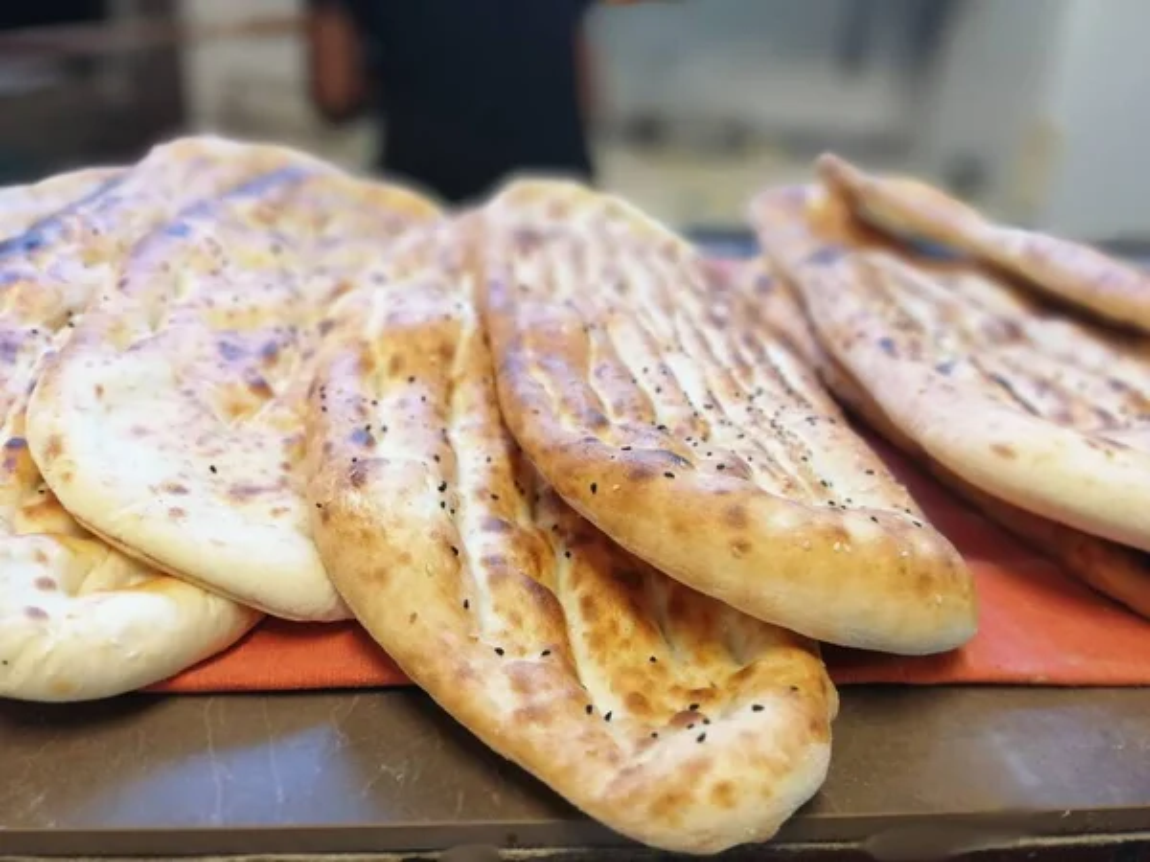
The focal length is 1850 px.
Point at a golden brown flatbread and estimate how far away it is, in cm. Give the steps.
Location: (545, 596)
Opposite edges: (326, 349), (769, 832)
Size in pixels = √((769 − 326)² + (832 − 349)²) = 655 px
Actual size ≈ 27.0 cm
Depth = focal length × actual size / size in pixels = 1850 × 27.0 / 655 = 76.3 cm
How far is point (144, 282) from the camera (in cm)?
91.5
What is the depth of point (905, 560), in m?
0.751
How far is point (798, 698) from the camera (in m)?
0.727
